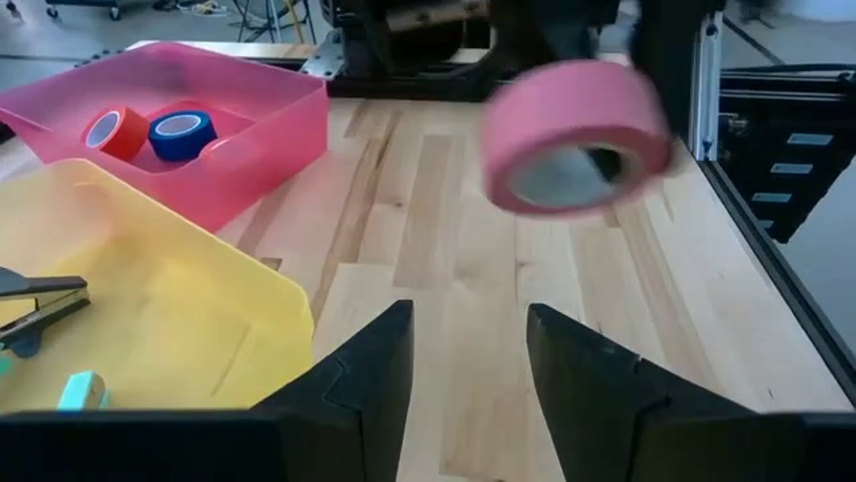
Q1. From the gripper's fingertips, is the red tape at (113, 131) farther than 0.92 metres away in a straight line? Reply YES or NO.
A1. NO.

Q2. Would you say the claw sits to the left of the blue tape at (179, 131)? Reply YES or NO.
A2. NO.

